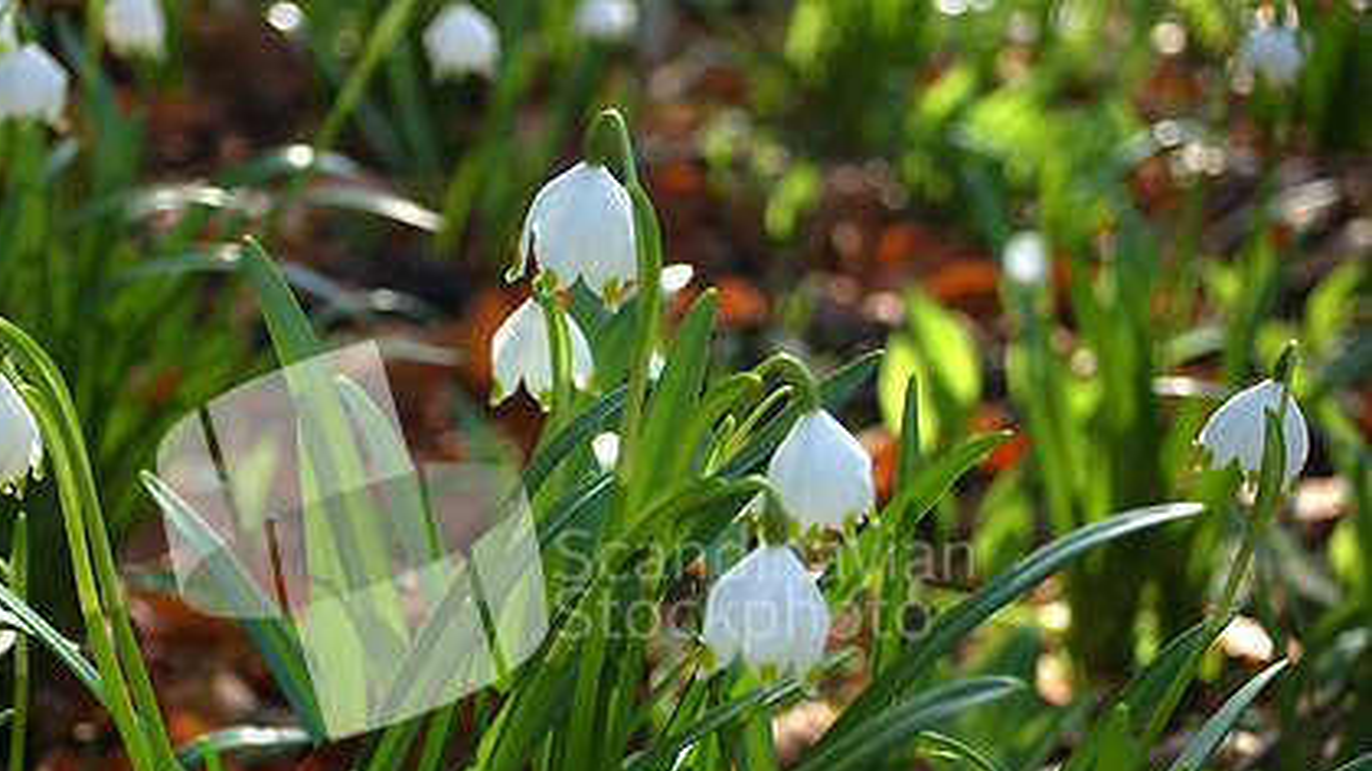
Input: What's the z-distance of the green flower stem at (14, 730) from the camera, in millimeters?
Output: About 494 millimeters
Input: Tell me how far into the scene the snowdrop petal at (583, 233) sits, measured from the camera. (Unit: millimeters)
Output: About 431 millimeters
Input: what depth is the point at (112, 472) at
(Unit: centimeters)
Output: About 65.3 centimeters
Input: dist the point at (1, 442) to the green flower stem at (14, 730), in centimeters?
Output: About 9.2 centimeters
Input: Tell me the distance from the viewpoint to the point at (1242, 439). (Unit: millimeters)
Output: About 465 millimeters
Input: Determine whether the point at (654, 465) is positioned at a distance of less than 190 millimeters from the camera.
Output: No
